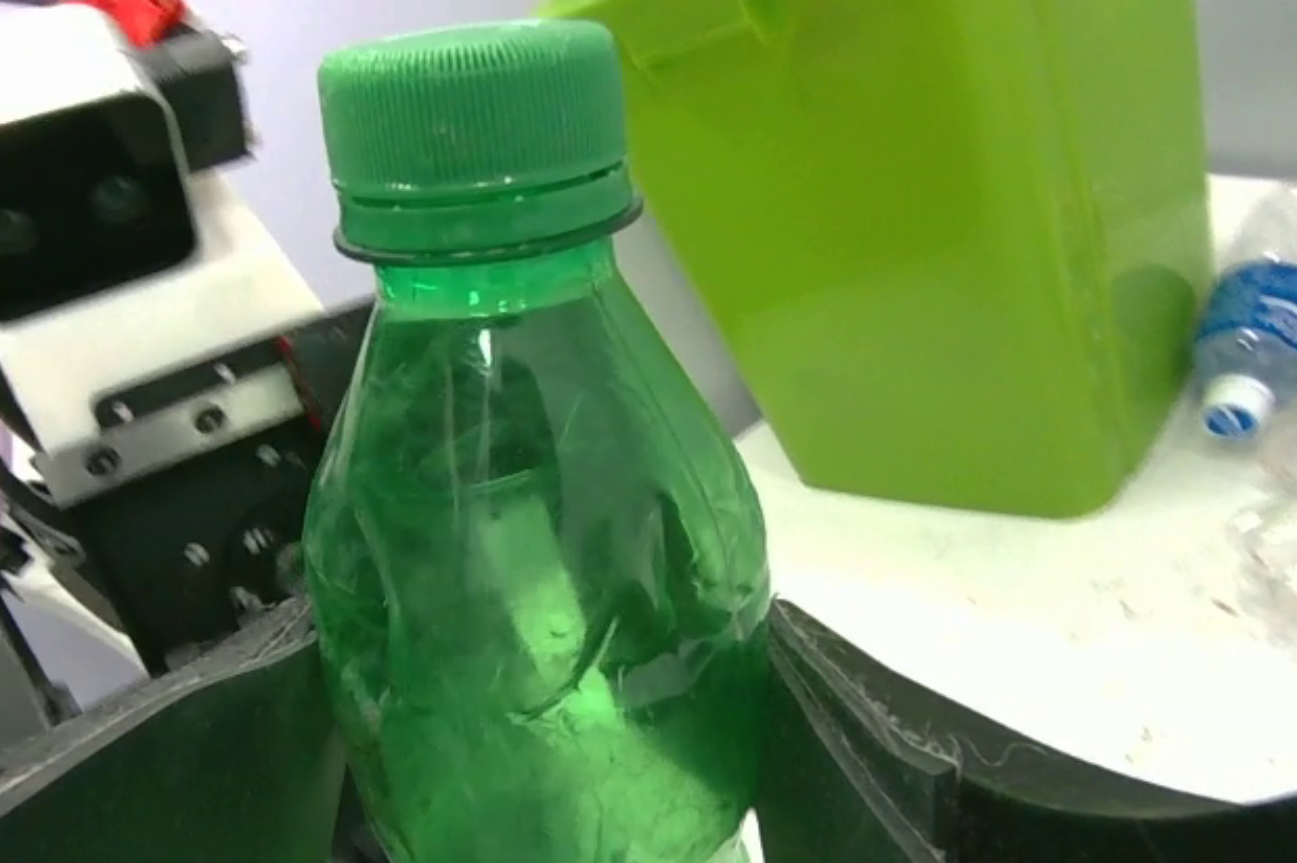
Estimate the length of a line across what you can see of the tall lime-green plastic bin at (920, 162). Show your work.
Real span ~ 33.0 cm
Edge pixels: (679, 258), (1210, 258)
Span in pixels = 1210 - 679 = 531 px
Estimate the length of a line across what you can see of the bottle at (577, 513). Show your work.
Real span ~ 5.5 cm
Edge pixels: (309, 513), (759, 513)
Span in pixels = 759 - 309 = 450 px
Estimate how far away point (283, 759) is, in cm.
10.8
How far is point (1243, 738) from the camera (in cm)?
40.6
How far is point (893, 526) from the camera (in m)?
0.619
